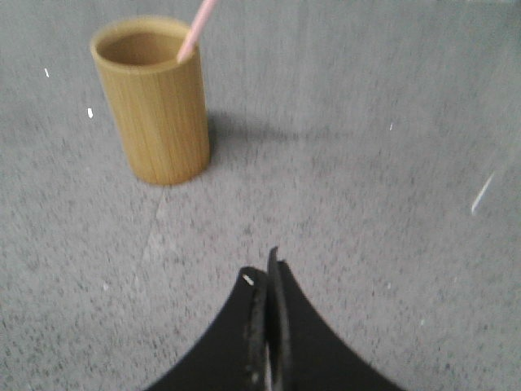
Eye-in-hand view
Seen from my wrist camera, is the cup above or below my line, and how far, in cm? 3 cm up.
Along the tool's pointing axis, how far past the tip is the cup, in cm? 21 cm.
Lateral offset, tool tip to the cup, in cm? 8 cm left.
